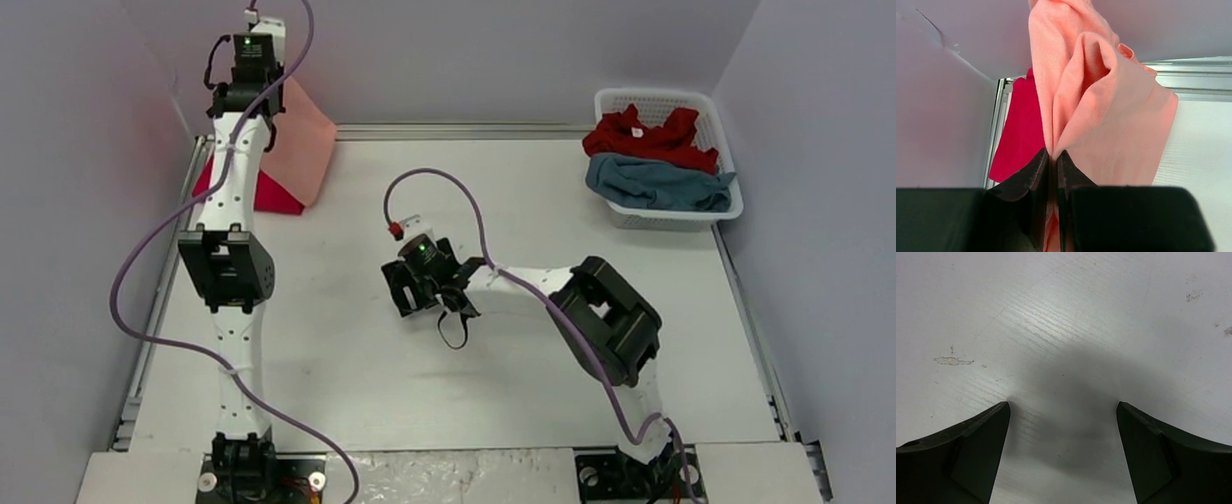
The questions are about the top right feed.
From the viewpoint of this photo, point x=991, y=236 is 45mm away.
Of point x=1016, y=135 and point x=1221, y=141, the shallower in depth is point x=1221, y=141.
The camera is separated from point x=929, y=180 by 346mm.
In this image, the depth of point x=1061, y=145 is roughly 135mm.
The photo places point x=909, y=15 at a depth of 270mm.
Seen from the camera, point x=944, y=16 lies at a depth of 266mm.
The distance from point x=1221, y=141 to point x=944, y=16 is 430mm.
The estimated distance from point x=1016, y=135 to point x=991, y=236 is 342mm.
